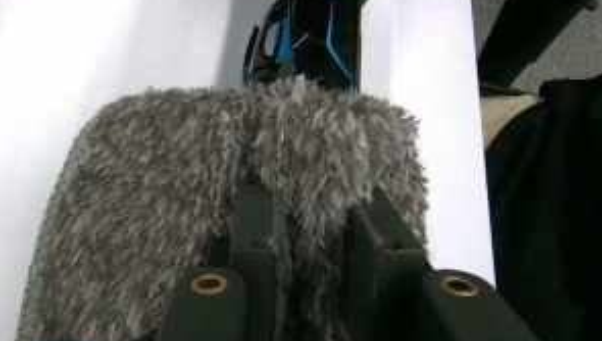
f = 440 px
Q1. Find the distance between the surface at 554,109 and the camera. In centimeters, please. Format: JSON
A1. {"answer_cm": 35}

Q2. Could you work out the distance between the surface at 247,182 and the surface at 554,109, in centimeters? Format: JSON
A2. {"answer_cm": 33}

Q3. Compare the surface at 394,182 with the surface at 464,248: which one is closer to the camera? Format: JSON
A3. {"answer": "surface at 394,182"}

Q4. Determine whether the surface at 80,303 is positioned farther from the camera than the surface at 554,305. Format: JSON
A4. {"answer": false}

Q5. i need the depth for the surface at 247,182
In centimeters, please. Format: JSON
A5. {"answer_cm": 10}

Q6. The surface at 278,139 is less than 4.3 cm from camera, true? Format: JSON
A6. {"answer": false}

